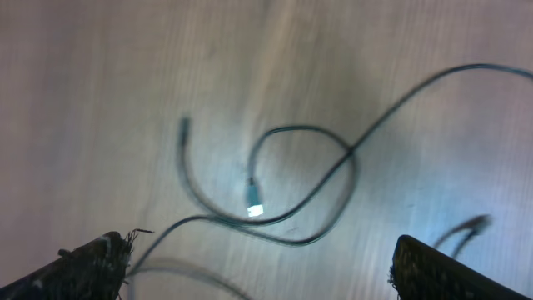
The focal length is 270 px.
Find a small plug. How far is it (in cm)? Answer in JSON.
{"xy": [254, 204], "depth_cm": 34.8}
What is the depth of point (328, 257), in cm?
34.5
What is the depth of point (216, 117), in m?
0.347
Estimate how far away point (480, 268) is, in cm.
33.2
